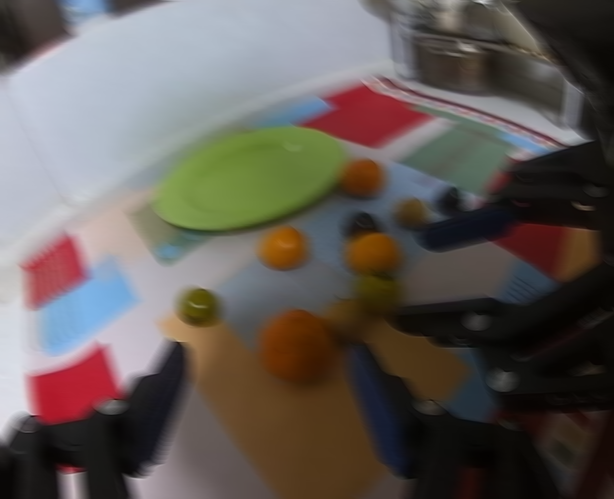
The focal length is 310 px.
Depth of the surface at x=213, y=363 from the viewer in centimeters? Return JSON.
{"result_cm": 18}
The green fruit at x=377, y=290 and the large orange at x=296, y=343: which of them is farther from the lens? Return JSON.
{"result": "green fruit"}
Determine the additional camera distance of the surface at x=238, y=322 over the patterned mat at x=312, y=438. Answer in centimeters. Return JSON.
{"result_cm": 6}
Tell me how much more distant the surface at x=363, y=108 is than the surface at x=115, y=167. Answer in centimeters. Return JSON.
{"result_cm": 14}
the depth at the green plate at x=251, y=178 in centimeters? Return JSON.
{"result_cm": 34}
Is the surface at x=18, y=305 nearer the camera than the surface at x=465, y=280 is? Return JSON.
{"result": false}
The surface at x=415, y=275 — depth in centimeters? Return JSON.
{"result_cm": 21}
